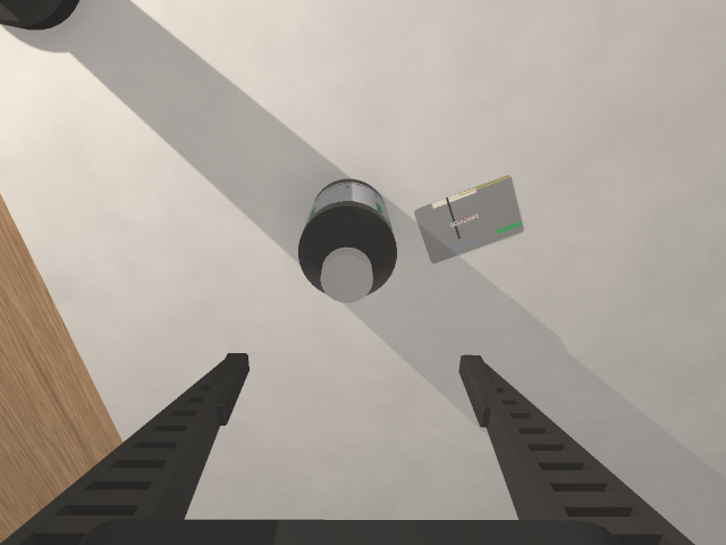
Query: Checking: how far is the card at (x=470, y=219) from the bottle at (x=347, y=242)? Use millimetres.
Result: 157 millimetres
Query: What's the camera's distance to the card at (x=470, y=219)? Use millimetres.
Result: 363 millimetres
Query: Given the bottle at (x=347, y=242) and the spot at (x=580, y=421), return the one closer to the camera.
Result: the bottle at (x=347, y=242)
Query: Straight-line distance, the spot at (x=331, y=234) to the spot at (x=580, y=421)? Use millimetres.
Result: 377 millimetres
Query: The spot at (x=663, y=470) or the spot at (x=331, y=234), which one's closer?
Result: the spot at (x=331, y=234)
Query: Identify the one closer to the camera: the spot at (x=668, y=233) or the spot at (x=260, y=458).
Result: the spot at (x=668, y=233)
